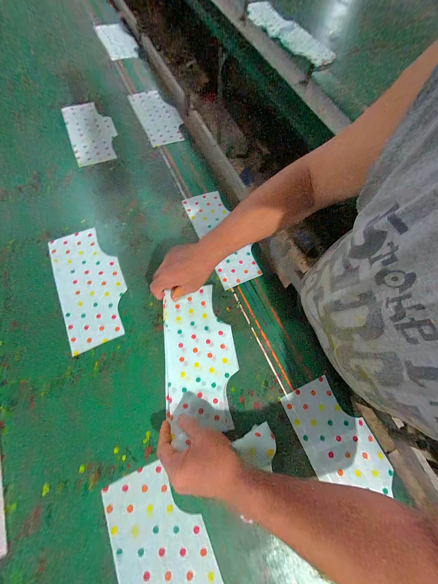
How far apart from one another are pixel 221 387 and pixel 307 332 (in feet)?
0.72

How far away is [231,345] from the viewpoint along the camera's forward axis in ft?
1.44

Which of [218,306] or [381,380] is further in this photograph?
[218,306]

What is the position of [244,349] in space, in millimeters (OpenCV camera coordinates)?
(54, 120, 439)

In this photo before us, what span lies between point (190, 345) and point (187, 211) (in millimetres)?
358

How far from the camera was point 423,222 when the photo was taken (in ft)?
0.64

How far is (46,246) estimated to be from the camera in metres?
0.51

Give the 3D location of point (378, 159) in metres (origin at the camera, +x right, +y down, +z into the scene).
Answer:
(0.178, -0.148, 0.233)

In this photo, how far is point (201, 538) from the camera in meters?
0.33

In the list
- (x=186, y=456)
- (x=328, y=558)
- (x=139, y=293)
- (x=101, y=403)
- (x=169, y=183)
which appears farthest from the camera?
(x=169, y=183)

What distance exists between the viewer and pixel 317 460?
37.1 cm

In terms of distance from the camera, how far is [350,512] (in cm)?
25.5

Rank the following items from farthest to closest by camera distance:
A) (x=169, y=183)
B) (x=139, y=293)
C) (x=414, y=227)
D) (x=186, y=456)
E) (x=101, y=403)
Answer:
(x=169, y=183) > (x=139, y=293) > (x=101, y=403) > (x=186, y=456) > (x=414, y=227)

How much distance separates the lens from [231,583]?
311 mm

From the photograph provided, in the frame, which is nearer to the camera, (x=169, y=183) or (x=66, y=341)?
(x=66, y=341)

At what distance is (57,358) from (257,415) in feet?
1.33

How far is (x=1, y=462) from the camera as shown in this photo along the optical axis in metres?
0.35

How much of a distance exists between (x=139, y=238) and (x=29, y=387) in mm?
375

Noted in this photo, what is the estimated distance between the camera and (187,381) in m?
0.41

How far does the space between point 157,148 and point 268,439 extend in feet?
2.71

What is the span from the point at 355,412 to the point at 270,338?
0.704ft

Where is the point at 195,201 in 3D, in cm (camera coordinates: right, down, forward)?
(-6.5, -25.4, 58.6)
